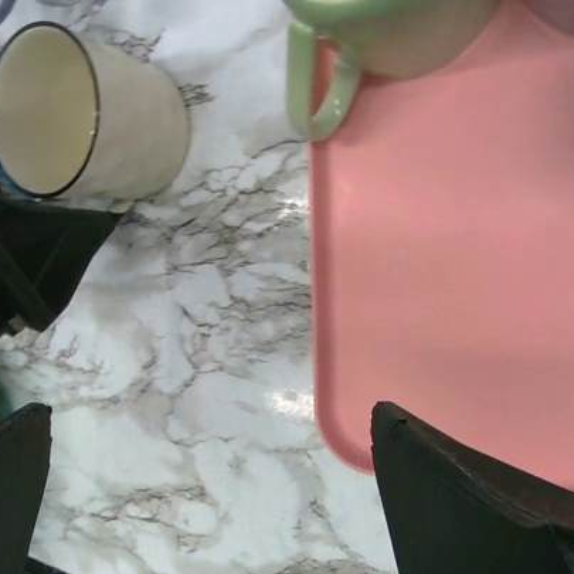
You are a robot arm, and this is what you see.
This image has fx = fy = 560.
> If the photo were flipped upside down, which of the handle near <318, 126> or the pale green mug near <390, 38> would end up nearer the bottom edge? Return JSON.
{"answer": "the pale green mug"}
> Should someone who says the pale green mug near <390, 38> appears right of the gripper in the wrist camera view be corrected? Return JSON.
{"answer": "no"}
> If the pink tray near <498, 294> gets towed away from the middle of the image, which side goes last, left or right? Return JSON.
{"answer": "left"}
